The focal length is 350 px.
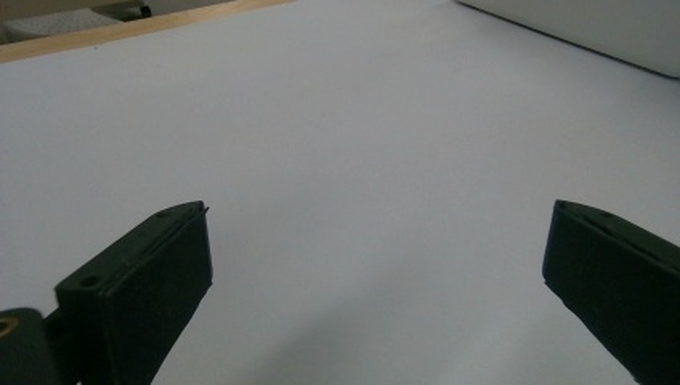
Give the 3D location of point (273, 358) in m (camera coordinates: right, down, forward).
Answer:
(-0.026, 0.065, 0.135)

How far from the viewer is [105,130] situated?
22.8 cm

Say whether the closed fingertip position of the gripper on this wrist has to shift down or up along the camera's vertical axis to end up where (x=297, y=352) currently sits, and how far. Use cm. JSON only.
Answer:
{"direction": "down", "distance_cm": 5.6}

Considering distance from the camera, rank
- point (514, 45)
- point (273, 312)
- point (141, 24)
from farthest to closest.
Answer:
point (141, 24)
point (514, 45)
point (273, 312)

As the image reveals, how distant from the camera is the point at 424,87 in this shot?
287 millimetres

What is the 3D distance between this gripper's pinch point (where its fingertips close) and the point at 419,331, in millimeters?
65

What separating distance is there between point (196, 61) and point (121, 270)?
11.12 inches

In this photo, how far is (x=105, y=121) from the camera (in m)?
0.235

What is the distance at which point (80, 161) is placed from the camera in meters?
0.207

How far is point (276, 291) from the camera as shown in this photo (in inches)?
6.12

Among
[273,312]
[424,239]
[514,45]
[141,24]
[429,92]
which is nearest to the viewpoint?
[273,312]

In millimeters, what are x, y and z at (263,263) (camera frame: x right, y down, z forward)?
(-36, 34, 165)

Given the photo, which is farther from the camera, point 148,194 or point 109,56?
point 109,56

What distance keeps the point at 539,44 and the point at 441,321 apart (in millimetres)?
339

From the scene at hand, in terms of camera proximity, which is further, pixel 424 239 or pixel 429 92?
pixel 429 92

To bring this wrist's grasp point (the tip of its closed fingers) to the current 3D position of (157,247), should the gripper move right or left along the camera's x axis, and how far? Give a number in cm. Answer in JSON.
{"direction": "left", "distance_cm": 4.6}

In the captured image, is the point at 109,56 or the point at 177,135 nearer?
the point at 177,135

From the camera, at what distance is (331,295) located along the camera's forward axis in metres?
0.155

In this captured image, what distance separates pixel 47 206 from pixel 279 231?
12.4 cm

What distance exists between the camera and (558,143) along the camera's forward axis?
0.243m

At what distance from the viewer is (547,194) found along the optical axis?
20.7 cm

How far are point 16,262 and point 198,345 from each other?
9.9 centimetres

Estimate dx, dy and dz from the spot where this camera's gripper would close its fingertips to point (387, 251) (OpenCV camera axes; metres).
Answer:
(0.014, 0.022, 0.060)

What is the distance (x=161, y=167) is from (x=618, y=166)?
11.50 inches

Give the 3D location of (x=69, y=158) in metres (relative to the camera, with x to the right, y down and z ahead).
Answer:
(-0.163, -0.021, 0.208)

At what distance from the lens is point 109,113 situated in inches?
9.51

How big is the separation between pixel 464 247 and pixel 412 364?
0.218ft
